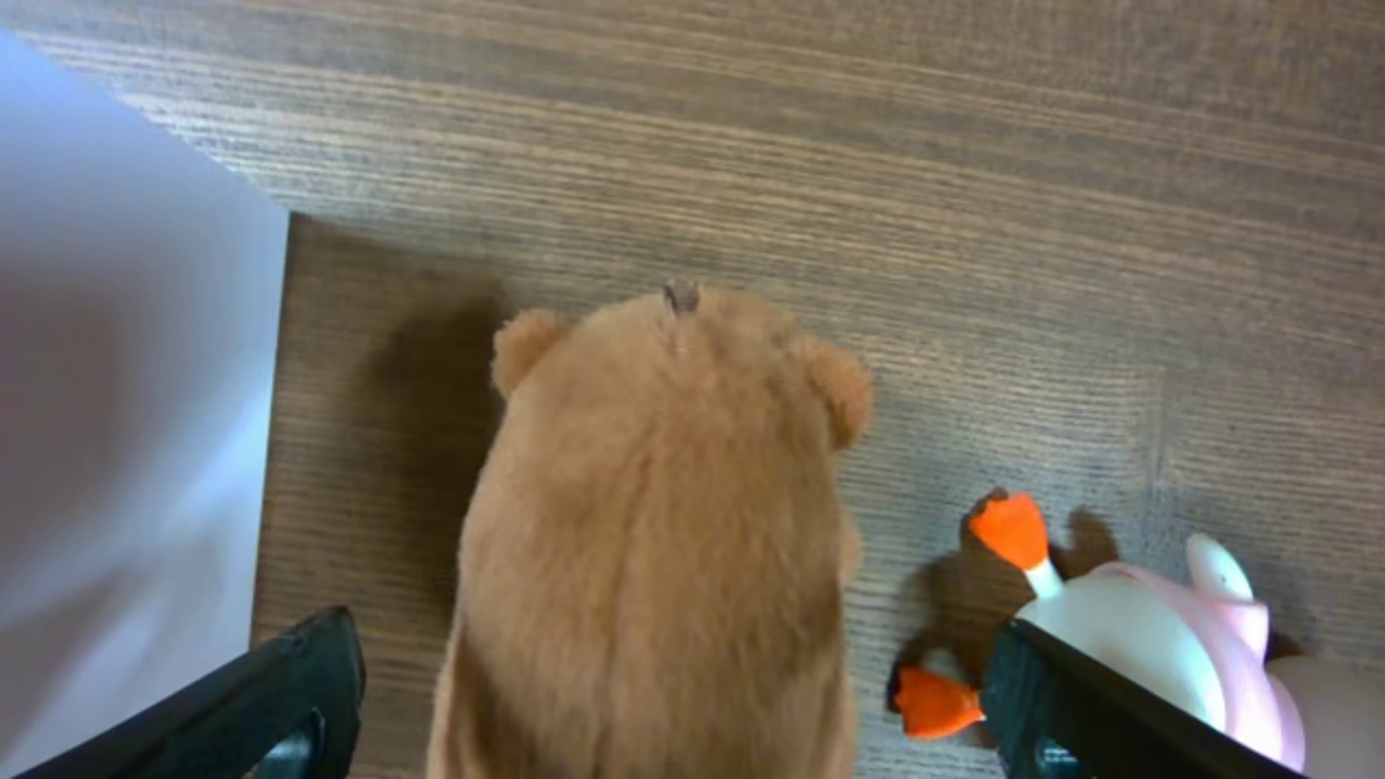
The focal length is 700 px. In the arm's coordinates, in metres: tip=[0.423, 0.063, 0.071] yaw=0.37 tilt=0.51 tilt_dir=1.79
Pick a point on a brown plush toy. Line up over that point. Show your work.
Brown plush toy: at (645, 661)
Spot straight below the gripper: (684, 644)
Error right in the picture ~ -0.005 m
Error up in the picture ~ 0.000 m
Picture right, in the arm's axes = (cos(yaw), sin(yaw)) = (cos(0.37), sin(0.37)) = (0.932, 0.362)
Picture up, in the arm's axes = (-sin(yaw), cos(yaw)) = (-0.362, 0.932)
Move = error right * picture right + error up * picture up = -0.005 * (0.932, 0.362) + 0.000 * (-0.362, 0.932) = (-0.005, -0.002) m
New position = tip + move = (0.423, 0.063) + (-0.005, -0.002) = (0.418, 0.061) m
Distance to move = sqrt((-0.005)**2 + (-0.002)**2) = 0.005 m
Already lined up (within 0.02 m)? 0.005 < 0.02, so yes
